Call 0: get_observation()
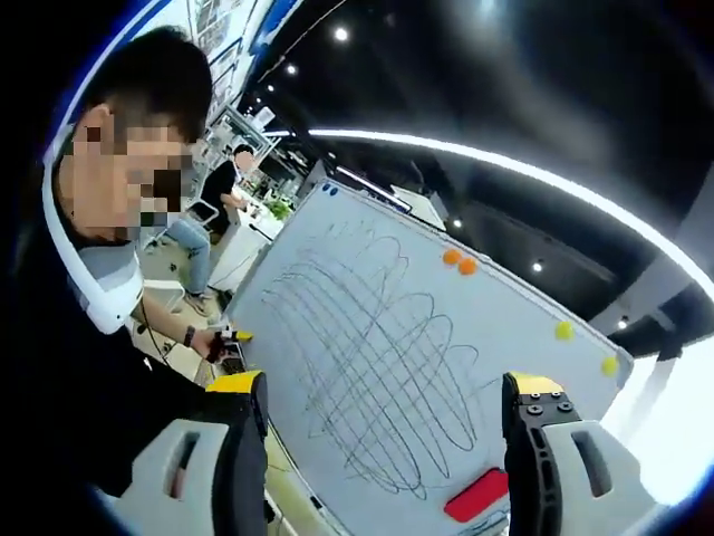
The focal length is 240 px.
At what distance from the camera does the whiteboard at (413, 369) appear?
35.7 cm
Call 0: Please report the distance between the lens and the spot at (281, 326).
53.4 cm
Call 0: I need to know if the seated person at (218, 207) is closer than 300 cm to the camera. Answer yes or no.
yes
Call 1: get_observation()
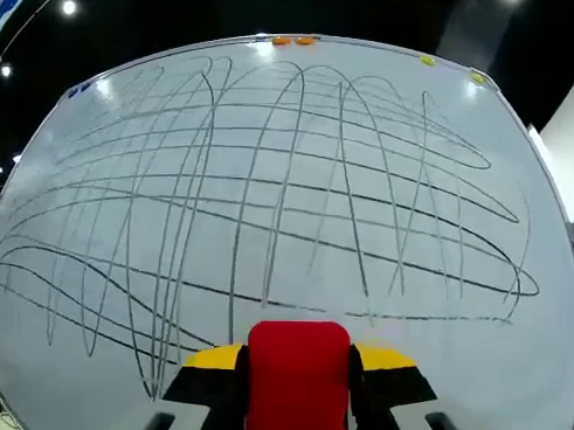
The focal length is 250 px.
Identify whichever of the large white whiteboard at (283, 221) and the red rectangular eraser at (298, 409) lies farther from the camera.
the large white whiteboard
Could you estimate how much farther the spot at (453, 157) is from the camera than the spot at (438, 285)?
6.2 cm
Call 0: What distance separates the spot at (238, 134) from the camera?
329.8 cm
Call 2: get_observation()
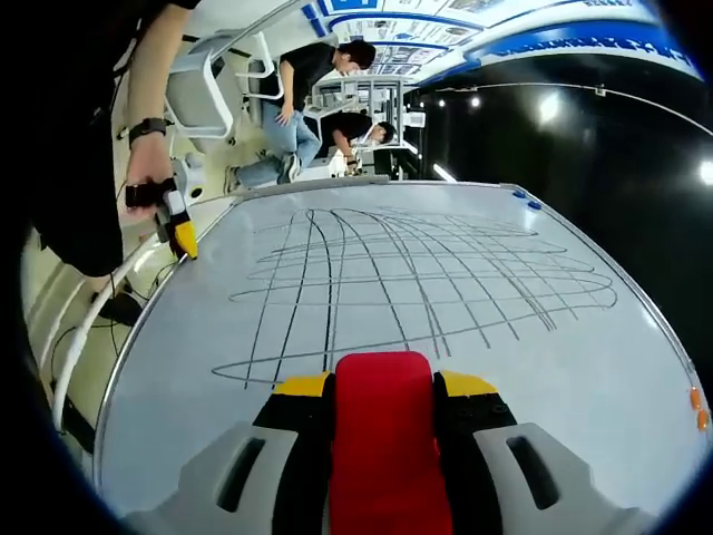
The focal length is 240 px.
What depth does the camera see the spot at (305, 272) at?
21.5 cm
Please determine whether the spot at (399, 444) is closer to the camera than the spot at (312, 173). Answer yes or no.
yes
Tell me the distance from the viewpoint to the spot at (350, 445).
7.9 cm
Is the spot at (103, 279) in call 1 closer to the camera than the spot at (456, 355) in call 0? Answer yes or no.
yes
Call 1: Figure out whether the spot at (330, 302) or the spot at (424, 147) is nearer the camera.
the spot at (330, 302)
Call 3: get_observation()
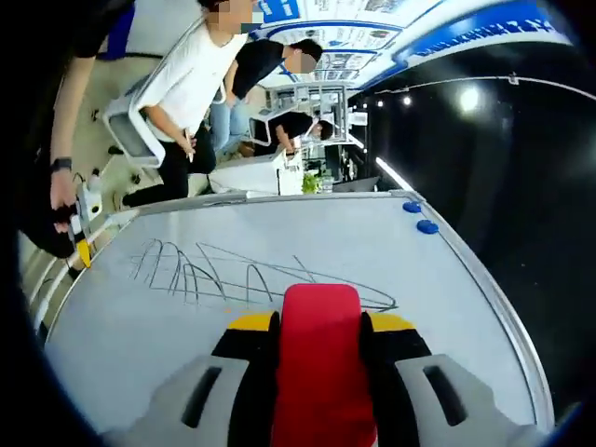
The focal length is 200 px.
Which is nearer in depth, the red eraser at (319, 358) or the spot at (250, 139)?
the red eraser at (319, 358)
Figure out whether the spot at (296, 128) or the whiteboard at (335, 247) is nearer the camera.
the whiteboard at (335, 247)
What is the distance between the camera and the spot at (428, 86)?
199.8 cm
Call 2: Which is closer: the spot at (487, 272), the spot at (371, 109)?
the spot at (487, 272)
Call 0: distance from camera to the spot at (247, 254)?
211.7 cm
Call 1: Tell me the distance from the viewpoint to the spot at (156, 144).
21.8 cm
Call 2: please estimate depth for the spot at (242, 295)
19.0 cm
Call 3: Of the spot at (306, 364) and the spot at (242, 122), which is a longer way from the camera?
the spot at (242, 122)
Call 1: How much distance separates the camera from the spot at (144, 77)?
31.1 cm
